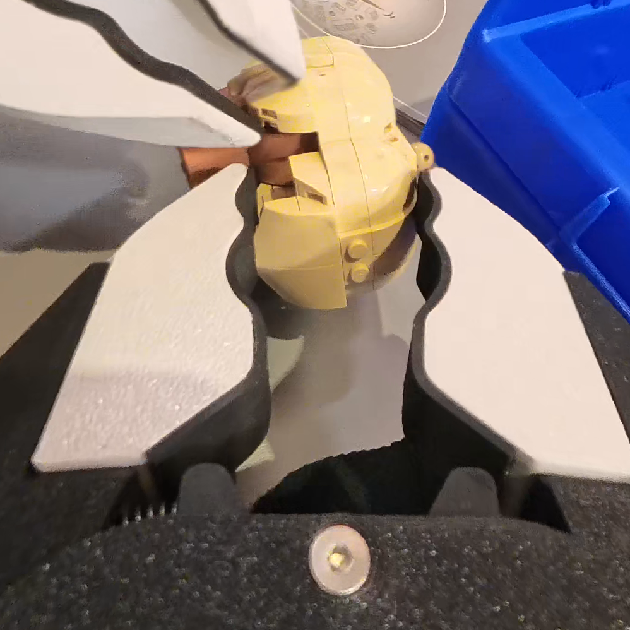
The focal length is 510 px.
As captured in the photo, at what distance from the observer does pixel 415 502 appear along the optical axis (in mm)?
162

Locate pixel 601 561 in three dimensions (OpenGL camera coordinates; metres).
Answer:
(0.029, -0.023, -0.056)

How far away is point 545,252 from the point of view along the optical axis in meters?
0.095

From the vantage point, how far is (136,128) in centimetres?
10.7

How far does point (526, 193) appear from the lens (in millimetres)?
150

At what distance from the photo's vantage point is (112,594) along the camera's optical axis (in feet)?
0.180

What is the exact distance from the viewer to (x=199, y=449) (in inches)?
2.90

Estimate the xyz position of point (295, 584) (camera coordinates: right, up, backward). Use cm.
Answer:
(-0.2, -2.4, -5.5)

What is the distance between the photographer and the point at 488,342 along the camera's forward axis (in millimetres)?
80

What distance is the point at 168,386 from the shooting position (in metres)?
0.075

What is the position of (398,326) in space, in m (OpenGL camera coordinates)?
(0.030, -0.002, -0.186)

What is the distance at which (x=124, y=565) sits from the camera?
56 millimetres
